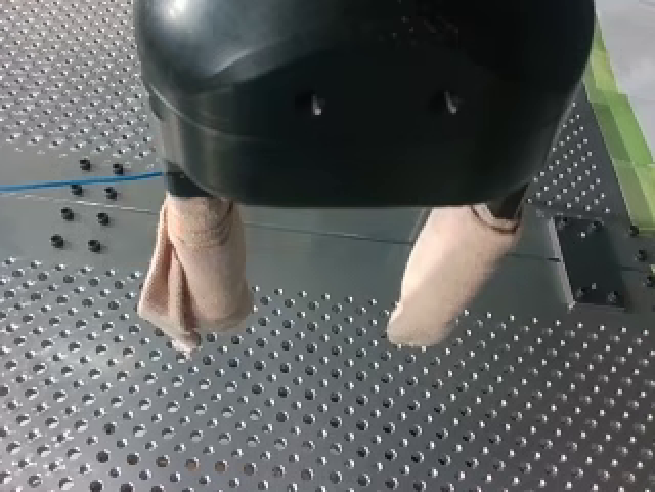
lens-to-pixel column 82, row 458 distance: 41.0 cm
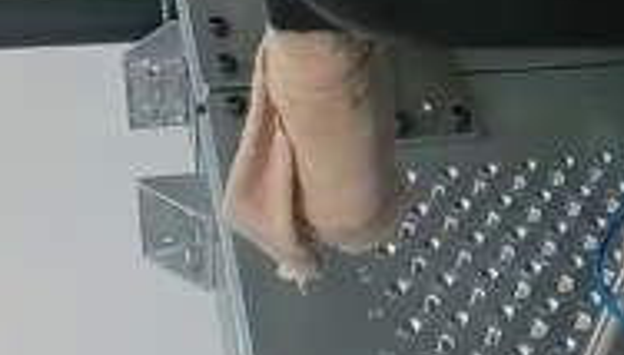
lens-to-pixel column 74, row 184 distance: 113.2 cm
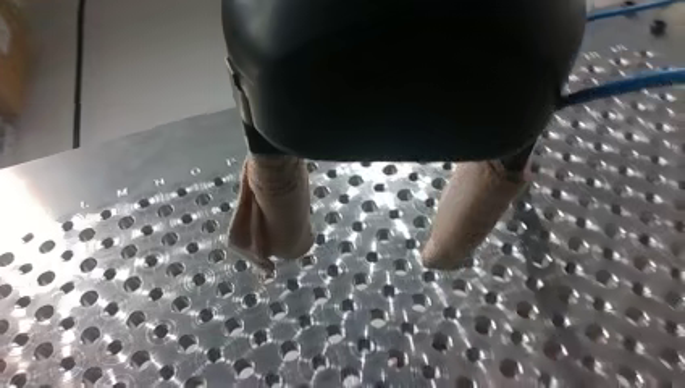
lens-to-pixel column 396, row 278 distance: 22.5 cm
